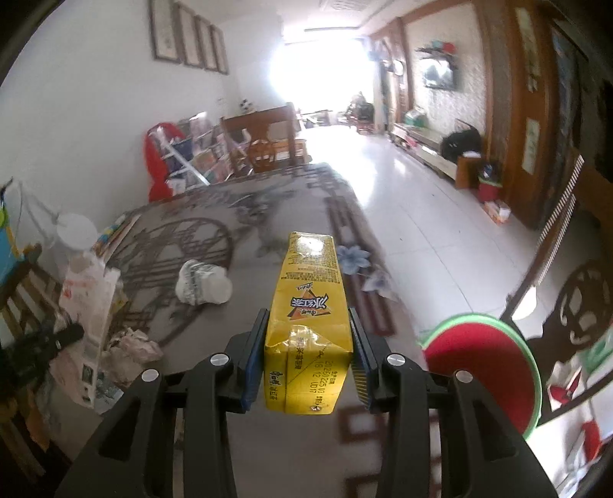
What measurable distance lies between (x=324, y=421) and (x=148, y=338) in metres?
0.272

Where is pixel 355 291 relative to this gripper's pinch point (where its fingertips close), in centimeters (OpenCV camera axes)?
(6.2, 0.5, 17.0)

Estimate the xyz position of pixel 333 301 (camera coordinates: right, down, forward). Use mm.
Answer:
(14, 22, 121)

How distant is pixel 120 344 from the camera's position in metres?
0.202

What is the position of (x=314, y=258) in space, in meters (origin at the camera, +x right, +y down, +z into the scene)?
(0.005, 0.000, 0.162)

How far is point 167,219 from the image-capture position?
58.9 centimetres

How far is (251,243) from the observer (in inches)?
16.57

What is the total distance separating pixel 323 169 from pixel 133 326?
2.048 ft

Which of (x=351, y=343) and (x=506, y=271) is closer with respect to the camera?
(x=351, y=343)

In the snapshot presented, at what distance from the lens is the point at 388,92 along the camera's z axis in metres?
3.588

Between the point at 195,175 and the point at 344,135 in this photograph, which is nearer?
the point at 195,175

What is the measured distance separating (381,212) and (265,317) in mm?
1923

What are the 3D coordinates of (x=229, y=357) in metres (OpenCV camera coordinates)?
(-0.029, 0.037, 0.079)

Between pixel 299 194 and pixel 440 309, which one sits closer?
pixel 299 194

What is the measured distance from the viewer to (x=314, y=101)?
4088 millimetres

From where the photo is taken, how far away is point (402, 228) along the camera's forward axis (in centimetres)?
167.0

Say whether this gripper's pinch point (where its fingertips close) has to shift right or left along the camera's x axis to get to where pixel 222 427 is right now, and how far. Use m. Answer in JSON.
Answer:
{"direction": "left", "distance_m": 0.025}

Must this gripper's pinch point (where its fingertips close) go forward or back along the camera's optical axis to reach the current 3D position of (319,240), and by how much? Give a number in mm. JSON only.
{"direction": "forward", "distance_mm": 55}

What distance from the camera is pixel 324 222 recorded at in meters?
0.438

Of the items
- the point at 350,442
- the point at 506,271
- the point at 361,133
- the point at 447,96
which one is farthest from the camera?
the point at 361,133

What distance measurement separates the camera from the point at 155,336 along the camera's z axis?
28.2 cm

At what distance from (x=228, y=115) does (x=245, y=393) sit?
3145 mm

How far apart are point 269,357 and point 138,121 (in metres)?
1.393

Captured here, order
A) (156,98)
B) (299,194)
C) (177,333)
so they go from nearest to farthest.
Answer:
(177,333) → (299,194) → (156,98)

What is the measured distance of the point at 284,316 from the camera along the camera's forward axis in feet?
0.353

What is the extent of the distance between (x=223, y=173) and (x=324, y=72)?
3.994 meters

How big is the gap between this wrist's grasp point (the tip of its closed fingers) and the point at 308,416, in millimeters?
126
